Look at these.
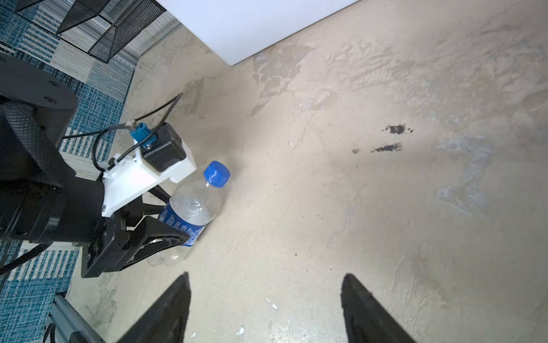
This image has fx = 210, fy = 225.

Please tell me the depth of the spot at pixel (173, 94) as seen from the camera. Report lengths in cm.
47.7 centimeters
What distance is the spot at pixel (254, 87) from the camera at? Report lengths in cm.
32.5 centimeters
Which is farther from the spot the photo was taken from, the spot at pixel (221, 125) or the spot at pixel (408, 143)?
The spot at pixel (221, 125)
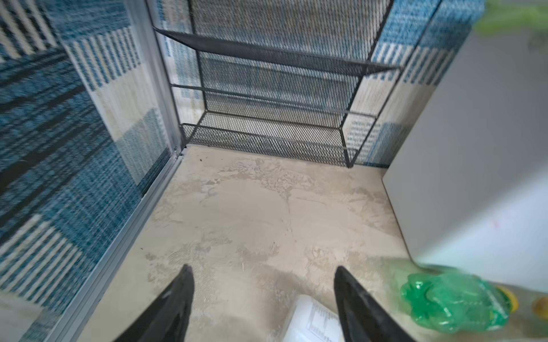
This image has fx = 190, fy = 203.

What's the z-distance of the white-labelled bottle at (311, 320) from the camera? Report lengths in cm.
20.5 centimeters
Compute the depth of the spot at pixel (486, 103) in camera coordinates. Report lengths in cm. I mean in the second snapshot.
23.5 centimeters
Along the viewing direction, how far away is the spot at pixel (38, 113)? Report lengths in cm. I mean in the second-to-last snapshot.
12.7 centimeters
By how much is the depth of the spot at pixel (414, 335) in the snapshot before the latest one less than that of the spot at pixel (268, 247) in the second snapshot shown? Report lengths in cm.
17.2 centimeters
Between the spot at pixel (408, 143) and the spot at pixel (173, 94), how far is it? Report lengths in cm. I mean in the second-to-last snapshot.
47.6 centimeters
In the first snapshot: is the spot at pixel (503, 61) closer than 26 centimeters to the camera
Yes
